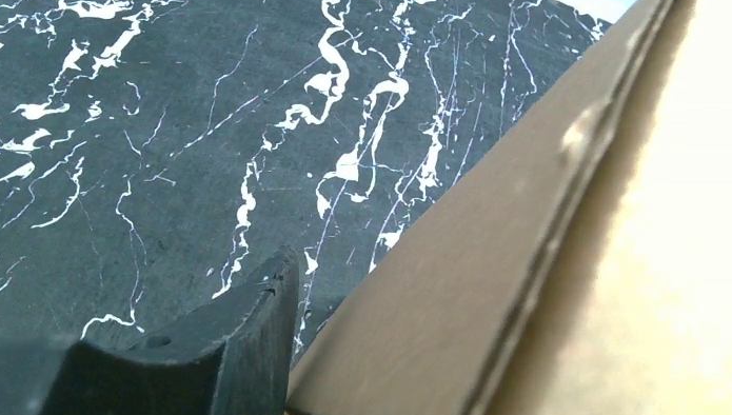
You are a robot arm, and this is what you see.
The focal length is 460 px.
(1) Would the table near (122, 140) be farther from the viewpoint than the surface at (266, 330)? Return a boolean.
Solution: True
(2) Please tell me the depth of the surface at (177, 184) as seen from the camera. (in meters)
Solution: 0.22 meters
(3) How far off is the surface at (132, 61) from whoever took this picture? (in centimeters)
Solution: 25 centimeters
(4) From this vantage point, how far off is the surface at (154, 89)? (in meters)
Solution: 0.24 meters
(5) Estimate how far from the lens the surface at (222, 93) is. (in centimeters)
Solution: 25 centimeters
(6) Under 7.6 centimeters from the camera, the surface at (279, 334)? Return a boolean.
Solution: False
